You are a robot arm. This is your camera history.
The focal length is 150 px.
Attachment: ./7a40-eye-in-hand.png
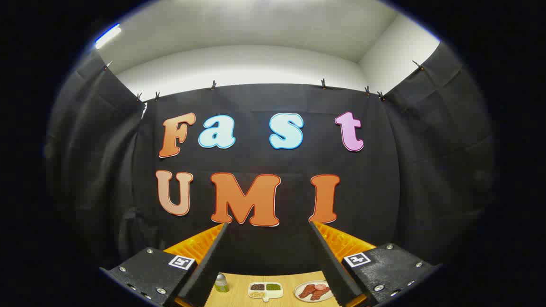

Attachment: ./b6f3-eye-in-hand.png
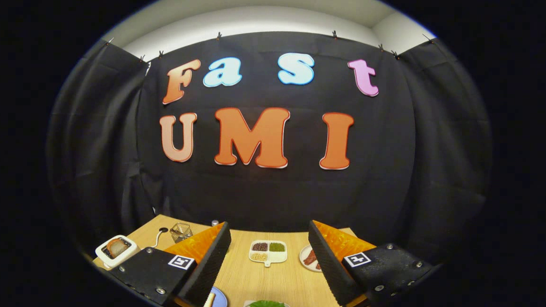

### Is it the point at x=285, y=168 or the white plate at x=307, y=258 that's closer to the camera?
The white plate at x=307, y=258

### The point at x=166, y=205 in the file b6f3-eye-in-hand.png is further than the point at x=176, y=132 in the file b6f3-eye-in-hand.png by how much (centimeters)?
~14.0 cm

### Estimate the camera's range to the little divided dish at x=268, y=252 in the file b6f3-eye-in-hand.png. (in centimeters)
~49.2 cm

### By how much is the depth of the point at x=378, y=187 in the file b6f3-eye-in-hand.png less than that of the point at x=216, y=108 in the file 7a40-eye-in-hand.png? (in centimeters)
14.9 cm

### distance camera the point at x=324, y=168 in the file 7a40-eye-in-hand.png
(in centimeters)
~73.5 cm

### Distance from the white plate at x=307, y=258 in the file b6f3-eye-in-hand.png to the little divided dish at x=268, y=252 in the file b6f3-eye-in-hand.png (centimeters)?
~15.4 cm

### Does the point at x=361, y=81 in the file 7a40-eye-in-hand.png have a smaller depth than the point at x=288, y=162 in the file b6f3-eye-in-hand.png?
Nope

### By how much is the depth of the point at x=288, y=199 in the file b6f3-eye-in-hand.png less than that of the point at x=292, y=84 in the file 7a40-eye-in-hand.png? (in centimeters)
12.9 cm

